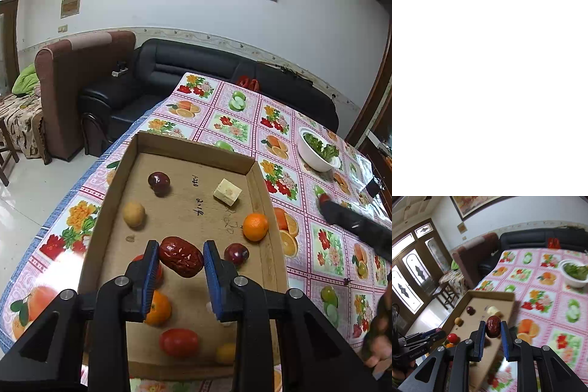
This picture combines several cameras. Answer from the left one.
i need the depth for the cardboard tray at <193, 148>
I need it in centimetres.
29.1 cm
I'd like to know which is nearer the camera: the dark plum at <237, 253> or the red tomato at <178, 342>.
the red tomato
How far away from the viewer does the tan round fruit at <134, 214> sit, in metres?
0.197 m
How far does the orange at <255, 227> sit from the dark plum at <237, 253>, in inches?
1.8 in
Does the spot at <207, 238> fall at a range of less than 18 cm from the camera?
no
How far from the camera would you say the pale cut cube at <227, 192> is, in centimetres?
25.2 cm
